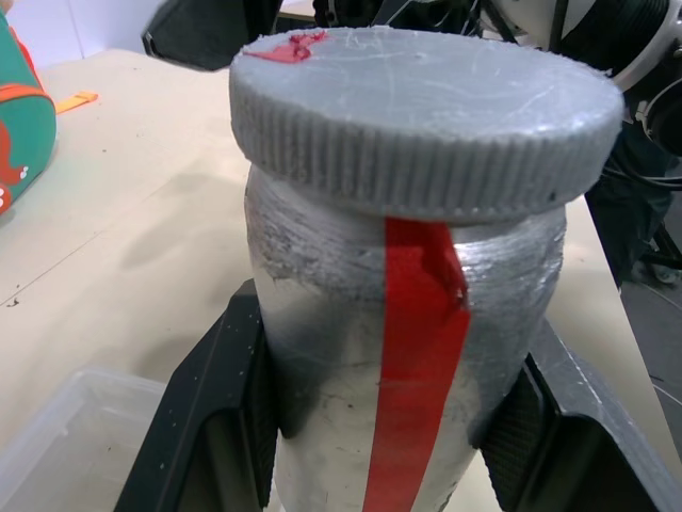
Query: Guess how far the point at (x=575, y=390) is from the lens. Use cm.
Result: 6.0 cm
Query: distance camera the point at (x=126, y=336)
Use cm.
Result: 25.2 cm
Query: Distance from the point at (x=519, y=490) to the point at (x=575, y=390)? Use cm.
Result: 1.9 cm
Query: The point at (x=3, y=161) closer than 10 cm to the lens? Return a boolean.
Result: false
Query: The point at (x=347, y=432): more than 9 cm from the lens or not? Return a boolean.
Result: false
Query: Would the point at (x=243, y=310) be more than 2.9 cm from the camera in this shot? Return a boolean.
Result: true
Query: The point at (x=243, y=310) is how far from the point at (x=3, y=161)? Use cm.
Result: 33.4 cm
